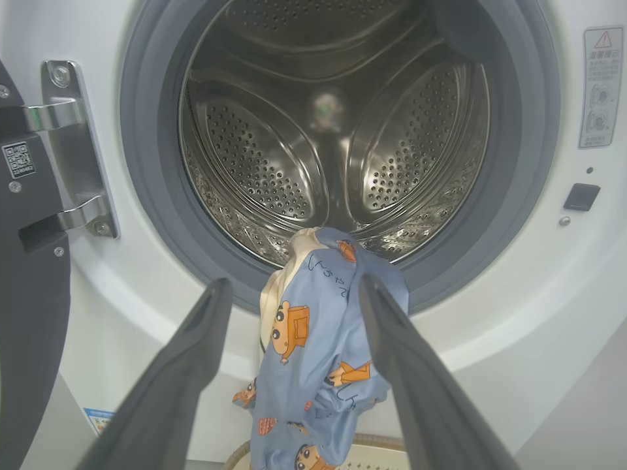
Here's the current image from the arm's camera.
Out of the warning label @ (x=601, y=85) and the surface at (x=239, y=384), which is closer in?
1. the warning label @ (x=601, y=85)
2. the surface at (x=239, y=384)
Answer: 1.
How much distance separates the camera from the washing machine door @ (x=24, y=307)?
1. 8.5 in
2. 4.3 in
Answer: 1.
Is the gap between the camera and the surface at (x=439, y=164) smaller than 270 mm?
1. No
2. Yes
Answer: 1.
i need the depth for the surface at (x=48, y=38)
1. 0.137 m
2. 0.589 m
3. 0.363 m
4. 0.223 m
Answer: 4.
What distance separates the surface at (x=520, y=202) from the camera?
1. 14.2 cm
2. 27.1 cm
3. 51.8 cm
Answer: 2.
